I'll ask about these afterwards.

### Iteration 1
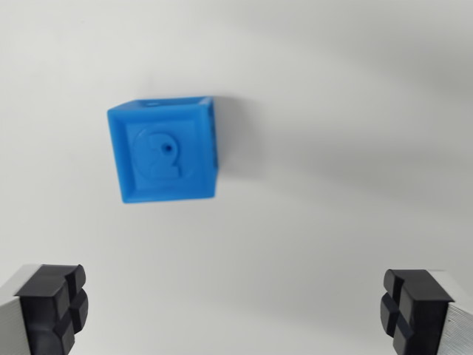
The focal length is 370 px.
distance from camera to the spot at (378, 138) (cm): 26.0
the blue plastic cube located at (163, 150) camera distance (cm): 21.3

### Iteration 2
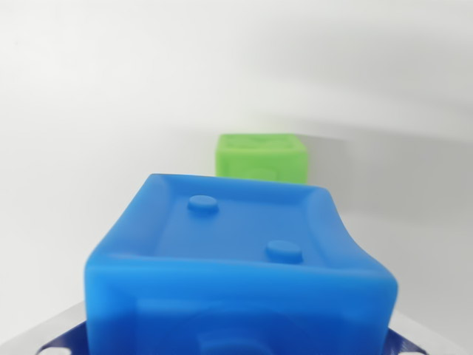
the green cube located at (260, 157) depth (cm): 21.5
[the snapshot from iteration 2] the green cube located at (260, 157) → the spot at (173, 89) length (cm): 8.3
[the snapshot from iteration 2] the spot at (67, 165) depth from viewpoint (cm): 26.7
